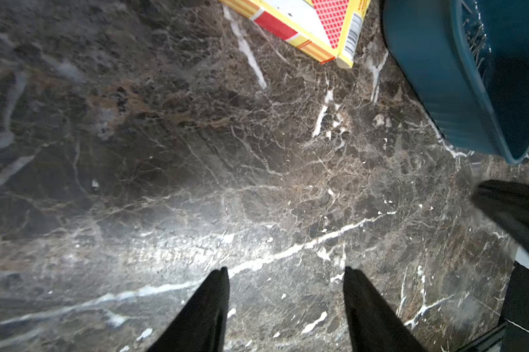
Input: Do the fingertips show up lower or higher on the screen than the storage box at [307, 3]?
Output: lower
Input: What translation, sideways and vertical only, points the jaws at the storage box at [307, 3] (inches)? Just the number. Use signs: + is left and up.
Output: (-0.5, +4.2)
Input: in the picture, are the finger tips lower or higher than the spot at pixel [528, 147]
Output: lower
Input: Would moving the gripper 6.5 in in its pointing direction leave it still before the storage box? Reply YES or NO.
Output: NO
